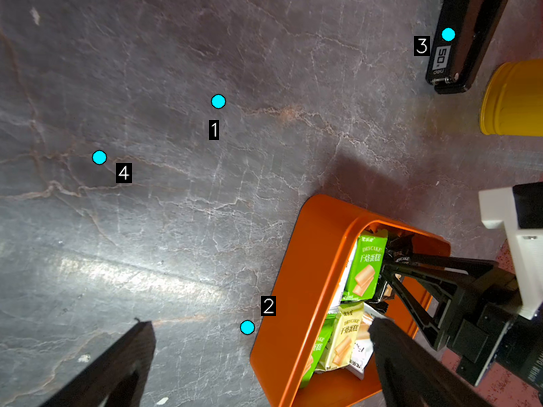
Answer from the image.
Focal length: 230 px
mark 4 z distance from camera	122 mm
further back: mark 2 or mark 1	Mark 2
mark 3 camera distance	228 mm
